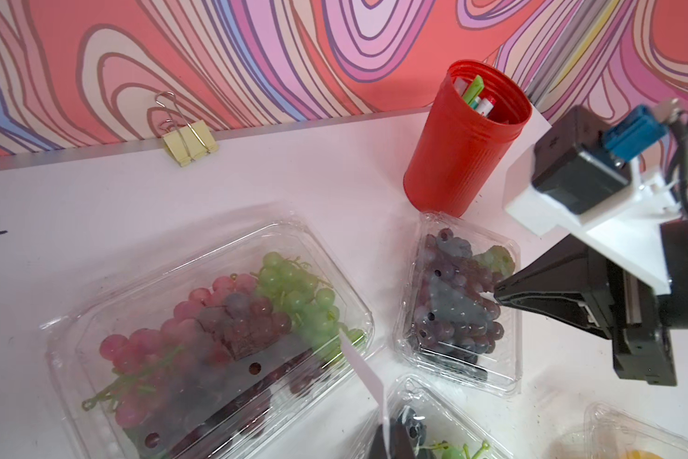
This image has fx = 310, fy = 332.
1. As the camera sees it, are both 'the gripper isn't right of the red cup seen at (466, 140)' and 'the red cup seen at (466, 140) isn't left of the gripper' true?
yes
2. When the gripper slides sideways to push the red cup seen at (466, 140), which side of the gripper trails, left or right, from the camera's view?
left
